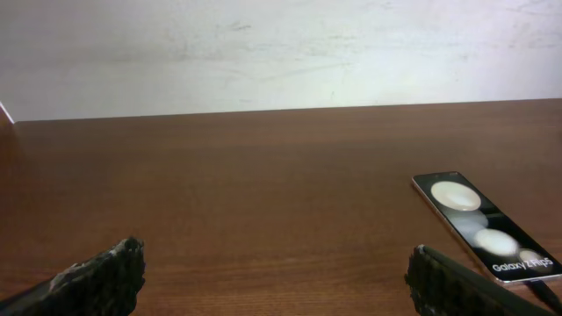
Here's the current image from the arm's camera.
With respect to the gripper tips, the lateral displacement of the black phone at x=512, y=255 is 0.232 meters right.
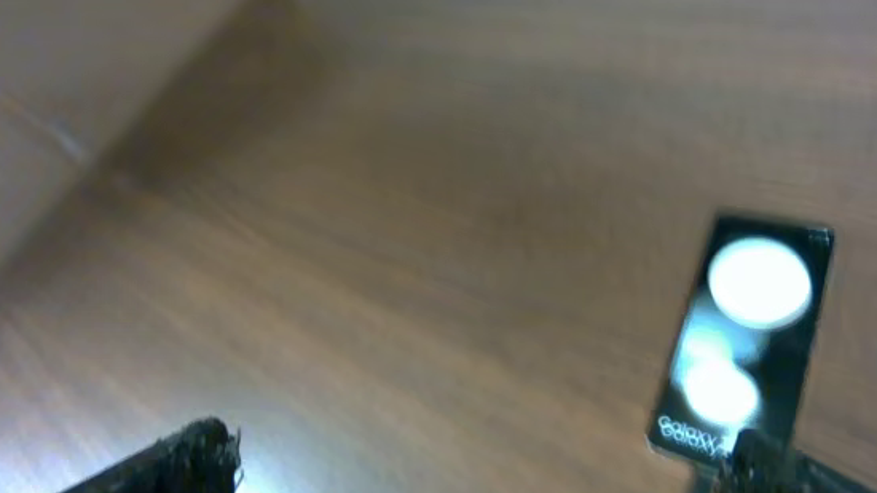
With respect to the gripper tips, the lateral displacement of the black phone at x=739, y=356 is 0.147 meters right.
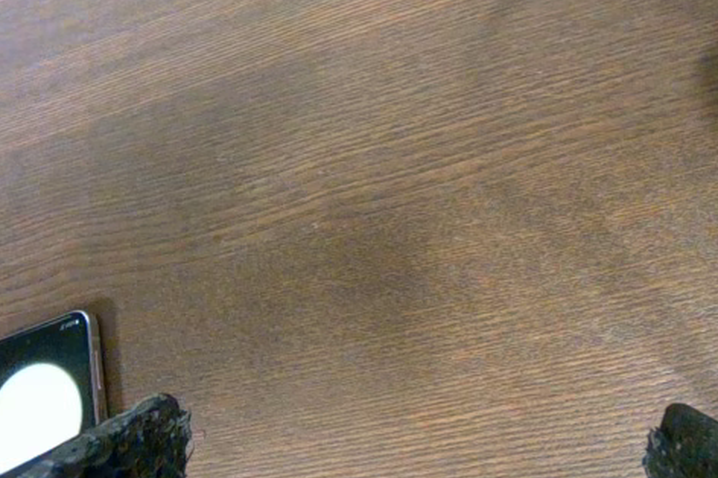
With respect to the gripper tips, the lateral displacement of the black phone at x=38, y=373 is 0.193 meters left.
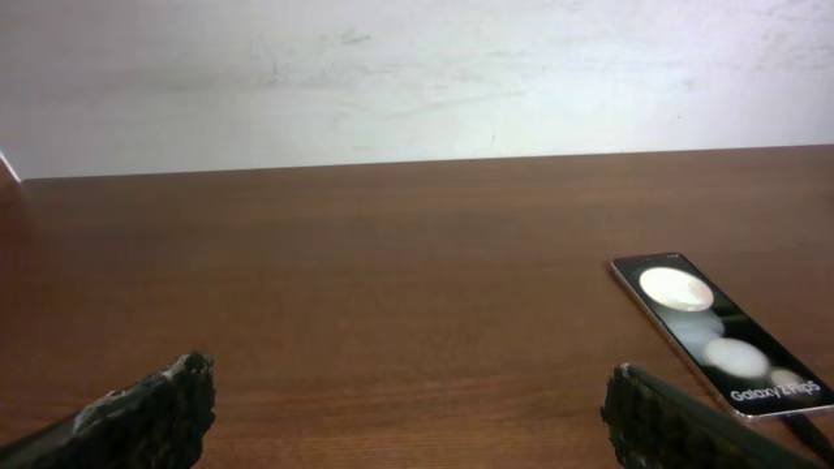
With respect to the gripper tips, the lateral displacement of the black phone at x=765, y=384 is 0.231 meters right.
